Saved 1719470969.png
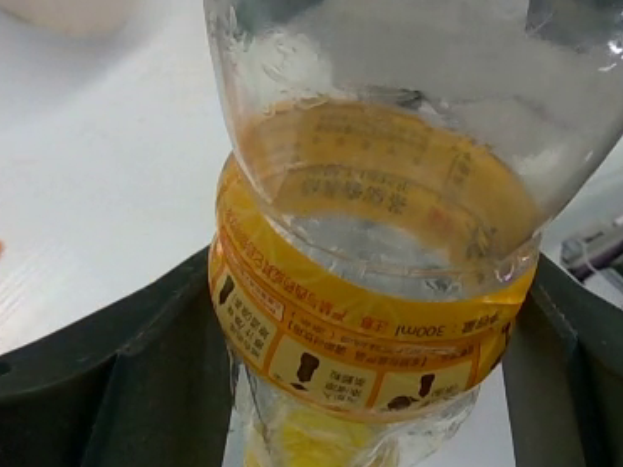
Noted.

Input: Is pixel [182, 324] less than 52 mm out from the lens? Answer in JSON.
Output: {"value": false}
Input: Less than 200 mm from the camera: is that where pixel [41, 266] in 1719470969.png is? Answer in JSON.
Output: {"value": false}
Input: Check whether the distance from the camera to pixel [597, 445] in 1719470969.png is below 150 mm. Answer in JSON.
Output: {"value": true}
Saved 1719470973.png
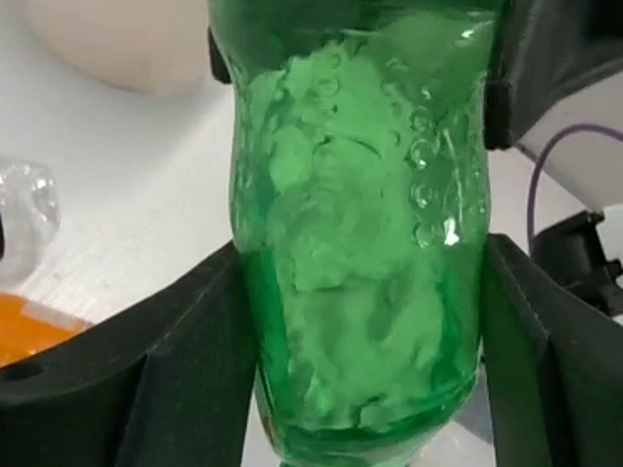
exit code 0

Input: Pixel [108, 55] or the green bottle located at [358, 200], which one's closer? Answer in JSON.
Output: {"value": "green bottle located at [358, 200]"}
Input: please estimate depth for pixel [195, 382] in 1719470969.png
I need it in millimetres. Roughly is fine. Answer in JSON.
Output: {"value_mm": 114}
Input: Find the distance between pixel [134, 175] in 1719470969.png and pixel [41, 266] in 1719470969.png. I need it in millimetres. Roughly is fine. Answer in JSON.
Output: {"value_mm": 109}
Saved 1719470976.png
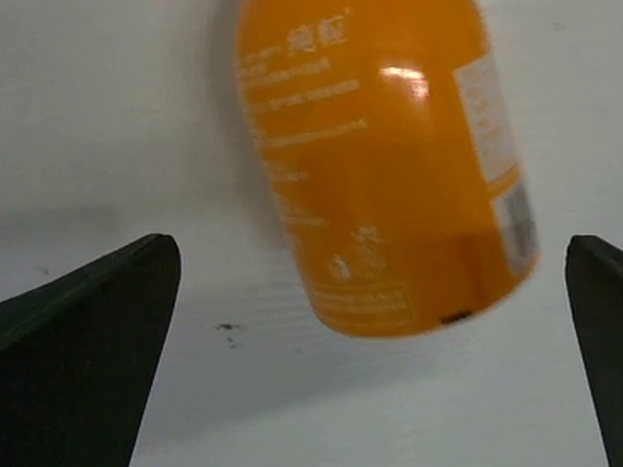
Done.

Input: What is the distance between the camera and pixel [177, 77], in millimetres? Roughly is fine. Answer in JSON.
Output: {"value_mm": 183}
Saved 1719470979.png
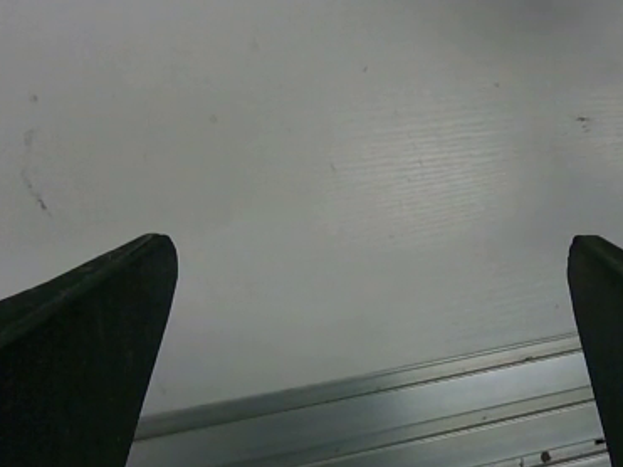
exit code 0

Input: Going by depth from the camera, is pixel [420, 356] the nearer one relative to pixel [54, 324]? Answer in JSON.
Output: {"value": false}
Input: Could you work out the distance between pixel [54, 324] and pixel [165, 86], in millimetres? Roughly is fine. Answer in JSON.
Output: {"value_mm": 265}
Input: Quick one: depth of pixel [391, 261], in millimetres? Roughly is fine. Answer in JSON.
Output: {"value_mm": 350}
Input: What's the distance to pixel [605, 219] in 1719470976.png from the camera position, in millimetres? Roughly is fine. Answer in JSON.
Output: {"value_mm": 221}
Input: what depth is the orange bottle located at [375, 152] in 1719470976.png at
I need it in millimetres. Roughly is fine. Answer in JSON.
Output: {"value_mm": 142}
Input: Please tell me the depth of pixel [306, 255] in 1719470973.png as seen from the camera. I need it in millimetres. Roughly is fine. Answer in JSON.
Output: {"value_mm": 129}
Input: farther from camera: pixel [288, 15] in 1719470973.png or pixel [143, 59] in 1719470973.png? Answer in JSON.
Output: {"value": "pixel [143, 59] in 1719470973.png"}
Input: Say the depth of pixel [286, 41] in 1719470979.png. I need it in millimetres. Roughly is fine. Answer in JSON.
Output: {"value_mm": 354}
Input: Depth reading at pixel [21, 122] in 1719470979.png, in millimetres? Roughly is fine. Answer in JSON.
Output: {"value_mm": 351}
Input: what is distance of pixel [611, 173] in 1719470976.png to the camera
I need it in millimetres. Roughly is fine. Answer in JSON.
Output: {"value_mm": 217}
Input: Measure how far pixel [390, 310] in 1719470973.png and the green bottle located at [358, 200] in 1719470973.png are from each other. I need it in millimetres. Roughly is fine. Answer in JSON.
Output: {"value_mm": 21}
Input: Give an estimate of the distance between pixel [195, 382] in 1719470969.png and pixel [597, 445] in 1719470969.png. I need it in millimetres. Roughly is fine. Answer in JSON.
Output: {"value_mm": 67}
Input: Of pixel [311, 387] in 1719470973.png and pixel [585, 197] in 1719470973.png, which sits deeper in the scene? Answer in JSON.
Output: {"value": "pixel [585, 197] in 1719470973.png"}
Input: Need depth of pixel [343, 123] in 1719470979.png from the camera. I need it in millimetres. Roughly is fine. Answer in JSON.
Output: {"value_mm": 352}
